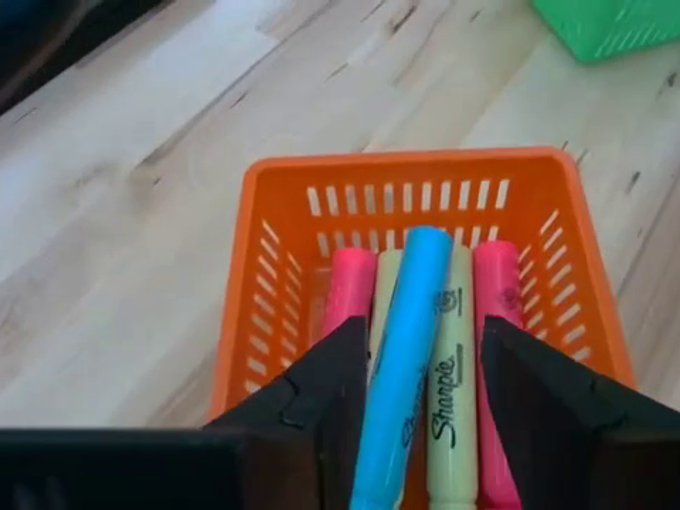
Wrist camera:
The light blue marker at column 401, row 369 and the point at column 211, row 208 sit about 13.1cm from each other.
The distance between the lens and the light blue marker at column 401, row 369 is 14.5cm.
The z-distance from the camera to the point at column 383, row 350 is 15.0cm.
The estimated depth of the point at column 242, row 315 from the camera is 14.1cm.
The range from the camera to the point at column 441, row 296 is 16.1cm.
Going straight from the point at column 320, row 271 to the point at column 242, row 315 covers 6.3cm.
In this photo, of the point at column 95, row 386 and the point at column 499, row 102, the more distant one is the point at column 499, row 102.
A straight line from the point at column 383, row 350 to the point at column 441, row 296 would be 3.0cm long.
